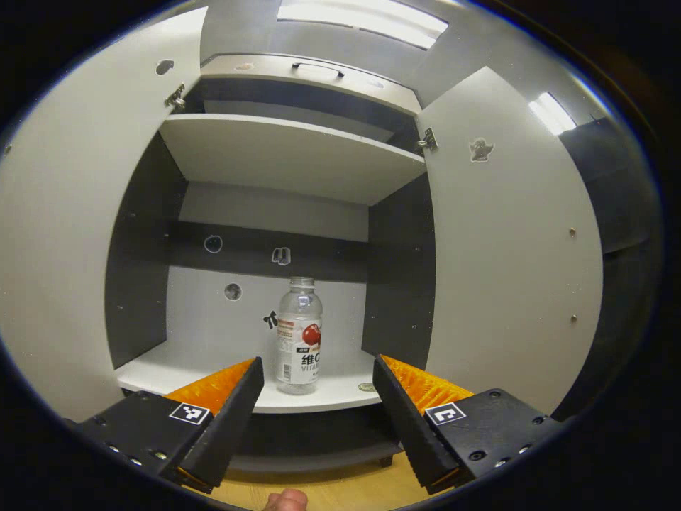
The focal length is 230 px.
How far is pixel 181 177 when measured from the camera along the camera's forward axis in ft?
1.23

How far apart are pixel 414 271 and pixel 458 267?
0.352ft

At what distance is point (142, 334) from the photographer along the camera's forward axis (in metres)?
0.25

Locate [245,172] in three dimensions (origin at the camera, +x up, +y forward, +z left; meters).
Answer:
(0.196, 0.406, 0.191)

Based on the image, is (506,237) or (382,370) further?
(506,237)

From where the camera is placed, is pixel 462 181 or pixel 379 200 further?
pixel 379 200

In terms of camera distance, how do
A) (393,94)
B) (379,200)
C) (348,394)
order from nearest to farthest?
(348,394)
(393,94)
(379,200)

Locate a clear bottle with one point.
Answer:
(298, 335)

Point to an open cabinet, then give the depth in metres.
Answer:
[293, 152], 0.347 metres

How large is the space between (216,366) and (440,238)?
1.525 feet

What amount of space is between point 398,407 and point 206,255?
469 mm

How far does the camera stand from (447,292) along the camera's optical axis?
294 mm

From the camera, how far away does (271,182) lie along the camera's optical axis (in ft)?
1.50

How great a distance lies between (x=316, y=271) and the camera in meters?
0.52

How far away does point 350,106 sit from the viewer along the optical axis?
376mm

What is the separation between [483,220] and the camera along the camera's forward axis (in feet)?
0.80

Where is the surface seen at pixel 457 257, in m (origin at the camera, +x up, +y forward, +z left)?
(-0.003, 0.285, -0.162)

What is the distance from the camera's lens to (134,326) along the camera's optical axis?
22.6cm

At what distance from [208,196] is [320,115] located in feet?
1.07
